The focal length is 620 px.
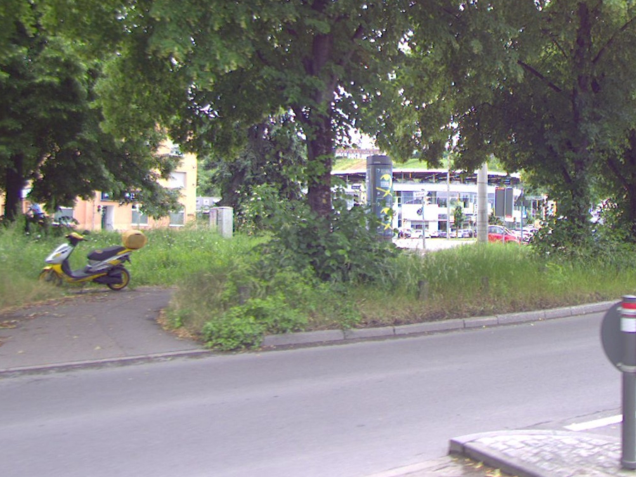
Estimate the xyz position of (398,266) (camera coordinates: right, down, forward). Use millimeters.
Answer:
(1386, 452, 10642)

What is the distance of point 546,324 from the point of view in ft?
30.8

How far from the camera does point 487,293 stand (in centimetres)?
1041

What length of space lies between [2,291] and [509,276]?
850 centimetres

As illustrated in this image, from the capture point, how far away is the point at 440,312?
9663 millimetres

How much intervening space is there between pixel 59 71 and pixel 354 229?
11001 mm

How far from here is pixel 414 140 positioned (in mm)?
19218

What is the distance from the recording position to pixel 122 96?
43.9 ft

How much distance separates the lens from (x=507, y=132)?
1694 centimetres

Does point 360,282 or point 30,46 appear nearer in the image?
point 360,282

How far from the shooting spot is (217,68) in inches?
347

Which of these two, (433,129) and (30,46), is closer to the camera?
(433,129)

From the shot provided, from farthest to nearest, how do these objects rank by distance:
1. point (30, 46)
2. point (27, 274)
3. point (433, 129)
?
point (30, 46) → point (433, 129) → point (27, 274)

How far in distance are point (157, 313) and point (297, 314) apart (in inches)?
92.3

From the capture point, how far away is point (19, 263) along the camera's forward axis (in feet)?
41.7

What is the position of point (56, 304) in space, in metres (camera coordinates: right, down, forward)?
(-4.15, 1.01, 10.21)

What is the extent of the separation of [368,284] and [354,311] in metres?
0.96

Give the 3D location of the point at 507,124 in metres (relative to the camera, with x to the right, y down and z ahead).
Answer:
(5.16, -2.98, 16.62)

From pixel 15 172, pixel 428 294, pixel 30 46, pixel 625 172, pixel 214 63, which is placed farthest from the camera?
pixel 625 172

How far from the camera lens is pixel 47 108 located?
1752 cm

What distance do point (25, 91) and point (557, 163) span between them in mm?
14649

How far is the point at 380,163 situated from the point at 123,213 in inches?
1377

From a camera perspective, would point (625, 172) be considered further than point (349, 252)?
Yes
